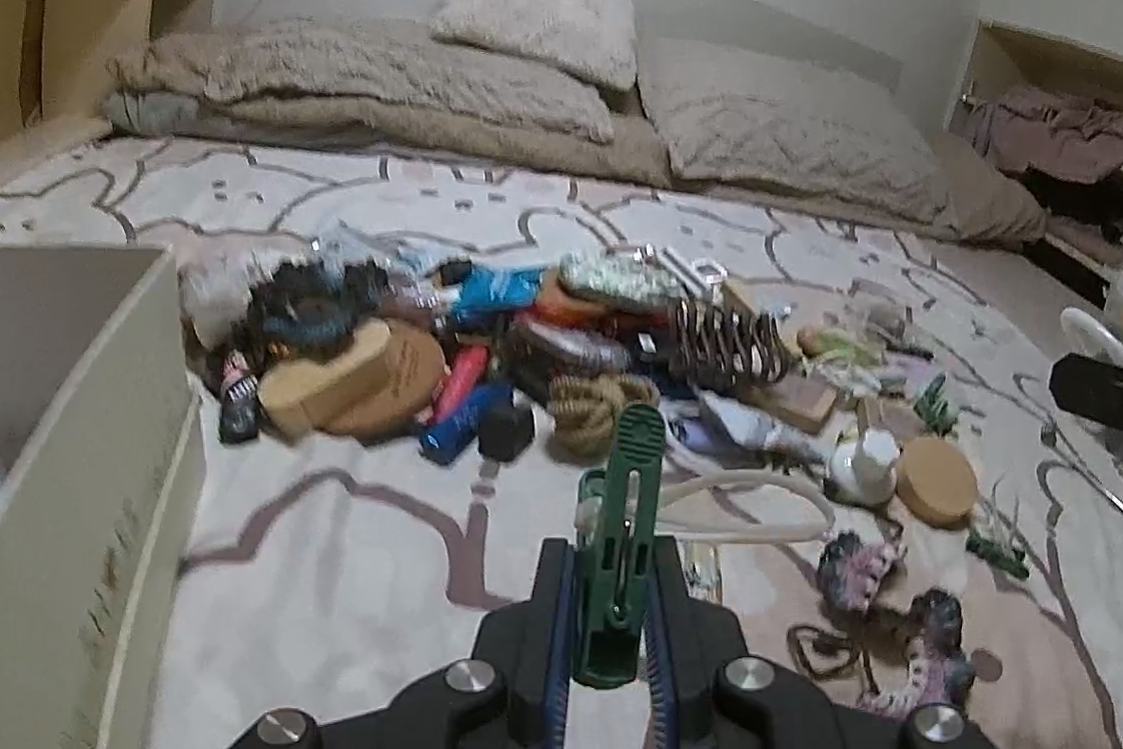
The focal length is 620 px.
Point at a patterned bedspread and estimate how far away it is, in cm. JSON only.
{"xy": [339, 571], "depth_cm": 25.3}
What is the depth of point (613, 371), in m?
0.441
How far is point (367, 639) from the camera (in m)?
0.228
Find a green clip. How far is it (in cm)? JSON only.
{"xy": [618, 557], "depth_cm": 10.5}
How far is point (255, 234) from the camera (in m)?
0.533
